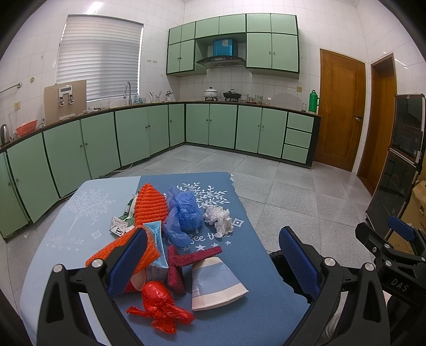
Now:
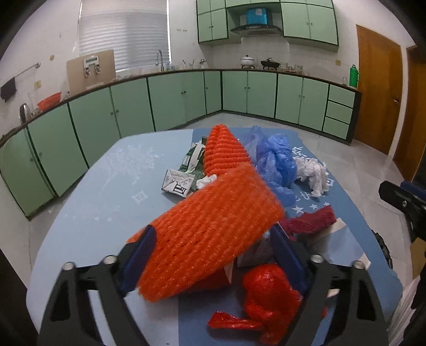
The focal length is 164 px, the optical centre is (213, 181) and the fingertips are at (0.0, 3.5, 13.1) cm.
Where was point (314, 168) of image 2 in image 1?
[217, 215]
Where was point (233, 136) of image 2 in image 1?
[156, 193]
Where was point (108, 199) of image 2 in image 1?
[75, 235]
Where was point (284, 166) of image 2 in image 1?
[184, 217]
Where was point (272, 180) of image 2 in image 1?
[170, 229]
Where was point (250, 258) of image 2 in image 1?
[151, 277]
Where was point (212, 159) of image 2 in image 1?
[137, 212]
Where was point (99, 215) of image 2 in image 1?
[70, 246]
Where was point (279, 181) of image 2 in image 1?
[177, 229]
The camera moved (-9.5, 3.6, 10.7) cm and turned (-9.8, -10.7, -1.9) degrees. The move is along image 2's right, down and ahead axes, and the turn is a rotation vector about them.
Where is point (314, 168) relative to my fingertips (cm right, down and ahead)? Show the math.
Same point in image 1: (217, 215)
Lens distortion: too large to triangulate
Estimated depth ≈ 23.1 cm
Right of the camera ≈ 16.6 cm
Down from the camera ≈ -2.1 cm
Offset = (right, down, depth) - fingertips = (16.6, -2.1, 23.1) - (0.0, 3.5, 13.1) = (16.6, -5.6, 10.0) cm
If I closed now, would that point be between the fingertips? no
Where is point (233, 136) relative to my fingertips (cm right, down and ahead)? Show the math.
Same point in image 1: (156, 193)
Lens distortion: too large to triangulate
Estimated depth ≈ 25.9 cm
Right of the camera ≈ 3.3 cm
Down from the camera ≈ -7.3 cm
Offset = (right, down, depth) - fingertips = (3.3, -7.3, 25.9) - (0.0, 3.5, 13.1) = (3.3, -10.8, 12.8) cm
If I closed now, would that point be between the fingertips? no
